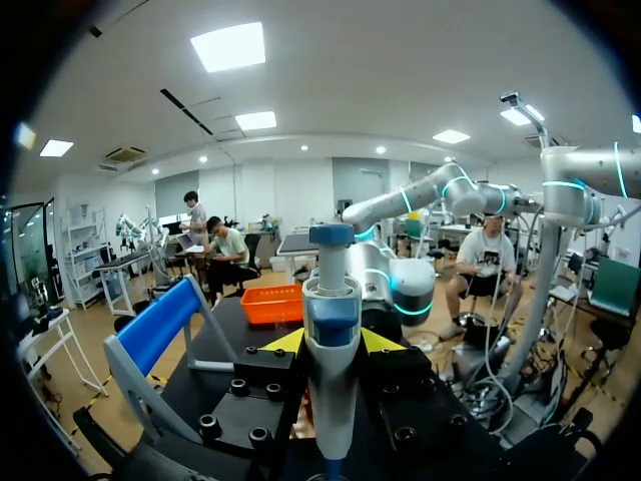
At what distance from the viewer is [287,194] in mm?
5263

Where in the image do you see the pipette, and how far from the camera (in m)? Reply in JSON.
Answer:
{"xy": [331, 342], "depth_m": 0.083}

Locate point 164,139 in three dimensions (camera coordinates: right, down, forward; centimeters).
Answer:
(-284.8, -190.2, 241.8)

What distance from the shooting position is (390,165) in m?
5.702

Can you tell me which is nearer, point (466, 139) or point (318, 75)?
point (318, 75)

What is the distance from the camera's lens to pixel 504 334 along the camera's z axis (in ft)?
3.219

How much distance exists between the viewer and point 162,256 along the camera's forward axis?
91.61 inches

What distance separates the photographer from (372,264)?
0.441 m

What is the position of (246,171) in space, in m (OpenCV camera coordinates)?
(-2.148, -2.012, 4.853)

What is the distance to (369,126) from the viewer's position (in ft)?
11.318

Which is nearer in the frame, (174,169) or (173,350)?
(173,350)

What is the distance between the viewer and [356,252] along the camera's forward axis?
492 mm

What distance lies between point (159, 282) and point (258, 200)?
130.59 inches

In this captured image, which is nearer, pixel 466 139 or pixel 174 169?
pixel 466 139

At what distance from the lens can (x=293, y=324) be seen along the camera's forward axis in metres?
0.715

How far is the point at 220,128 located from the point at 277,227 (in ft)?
8.022

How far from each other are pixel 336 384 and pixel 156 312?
33.3cm

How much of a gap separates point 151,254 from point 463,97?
4653mm
